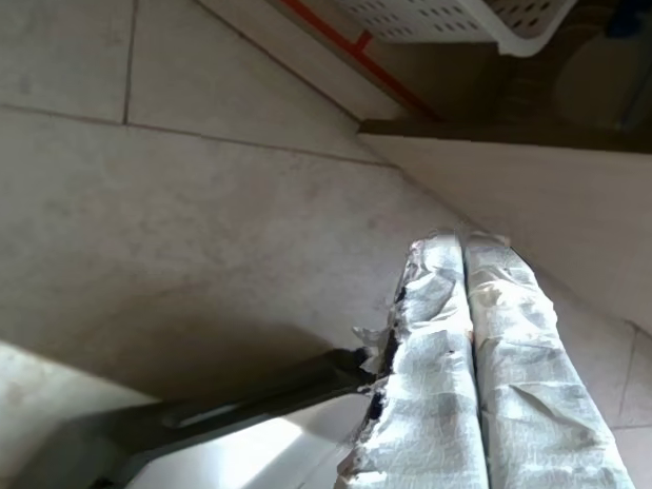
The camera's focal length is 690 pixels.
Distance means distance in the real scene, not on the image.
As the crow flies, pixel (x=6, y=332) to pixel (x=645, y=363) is 82.8 cm.
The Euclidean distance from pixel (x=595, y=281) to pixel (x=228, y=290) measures 37.3 cm.
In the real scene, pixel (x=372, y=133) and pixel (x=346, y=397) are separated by 25.5 cm, point to point.
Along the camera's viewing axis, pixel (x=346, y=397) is 49.2 cm out.
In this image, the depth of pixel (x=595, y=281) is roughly 67.0 cm.
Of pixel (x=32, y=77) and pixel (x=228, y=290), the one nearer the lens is pixel (x=32, y=77).
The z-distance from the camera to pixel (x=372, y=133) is 63.0 cm.
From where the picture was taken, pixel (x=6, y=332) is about 62.5 cm away.
